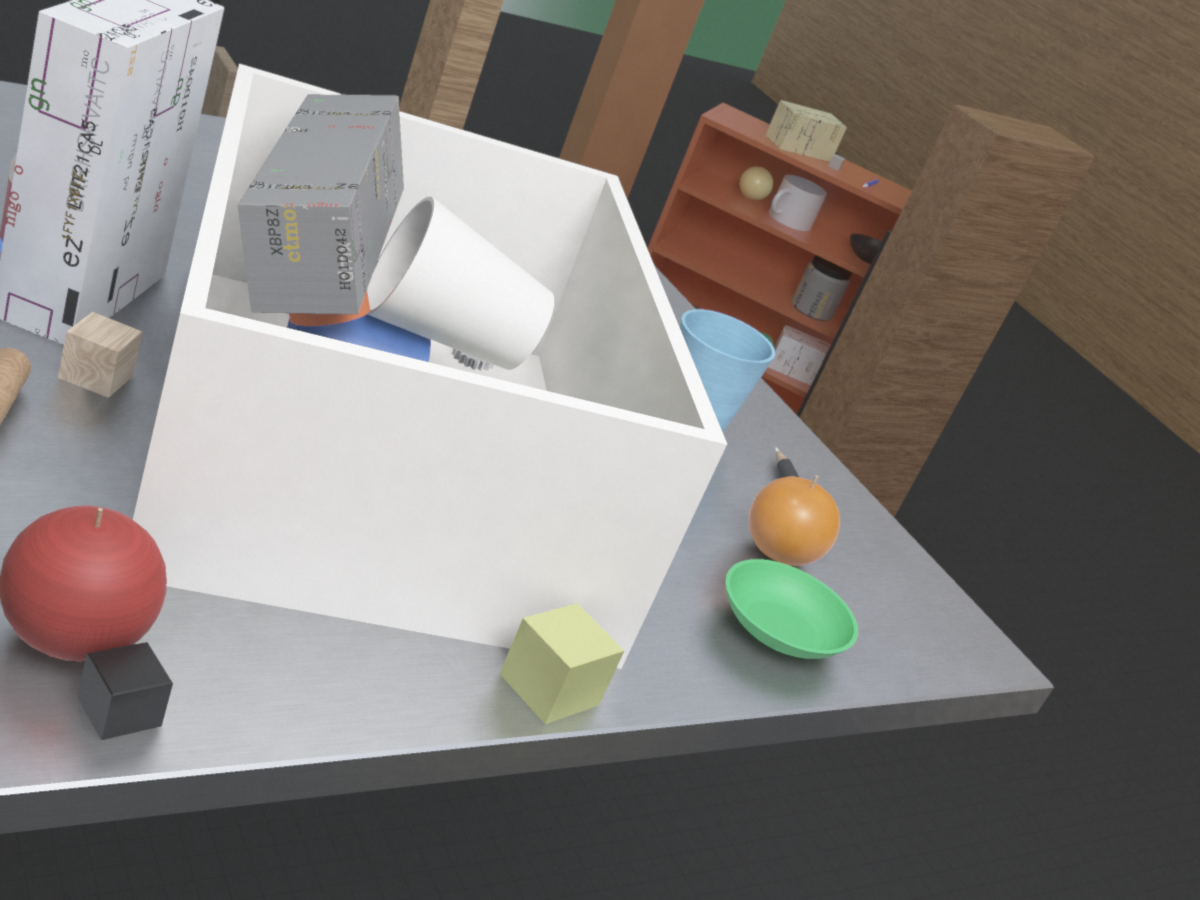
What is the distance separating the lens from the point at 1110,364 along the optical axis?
451.0 cm

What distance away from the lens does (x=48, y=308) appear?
3.041 ft

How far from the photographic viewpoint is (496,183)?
1.08 m

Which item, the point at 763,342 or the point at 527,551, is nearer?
the point at 527,551

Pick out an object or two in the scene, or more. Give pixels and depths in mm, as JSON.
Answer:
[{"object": "bowl", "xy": [790, 609], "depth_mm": 974}, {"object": "block", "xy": [124, 690], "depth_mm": 654}]

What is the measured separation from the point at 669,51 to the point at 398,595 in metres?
2.43

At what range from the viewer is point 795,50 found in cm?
604.3

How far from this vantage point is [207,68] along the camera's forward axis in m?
0.98

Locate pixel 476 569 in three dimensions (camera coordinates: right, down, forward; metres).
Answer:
(-0.071, 0.069, 0.797)

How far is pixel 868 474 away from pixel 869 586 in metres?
1.61

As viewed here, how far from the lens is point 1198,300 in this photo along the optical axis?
4244 mm

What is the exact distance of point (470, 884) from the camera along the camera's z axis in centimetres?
180.3

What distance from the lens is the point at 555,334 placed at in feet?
3.73

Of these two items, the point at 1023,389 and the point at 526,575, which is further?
the point at 1023,389

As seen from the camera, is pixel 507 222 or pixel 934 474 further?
pixel 934 474

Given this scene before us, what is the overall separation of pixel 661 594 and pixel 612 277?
24.1 cm

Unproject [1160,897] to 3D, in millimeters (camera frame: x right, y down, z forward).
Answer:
(929, 742, 2294)

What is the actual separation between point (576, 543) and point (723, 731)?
0.531 ft
